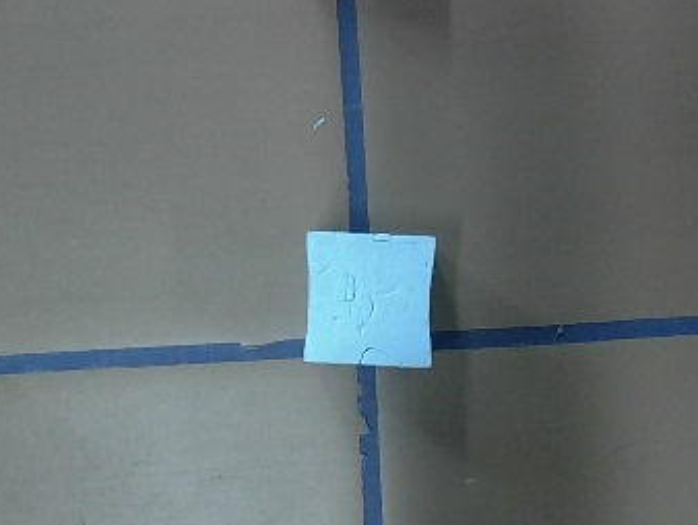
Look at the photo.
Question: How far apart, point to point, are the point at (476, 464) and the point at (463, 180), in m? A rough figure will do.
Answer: 0.14m

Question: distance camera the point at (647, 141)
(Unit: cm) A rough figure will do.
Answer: 49cm

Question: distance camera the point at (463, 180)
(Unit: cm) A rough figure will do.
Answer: 49cm

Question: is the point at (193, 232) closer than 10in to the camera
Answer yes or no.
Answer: no

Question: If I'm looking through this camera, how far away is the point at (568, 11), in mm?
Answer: 489mm

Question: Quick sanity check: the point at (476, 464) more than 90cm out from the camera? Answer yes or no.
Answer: no

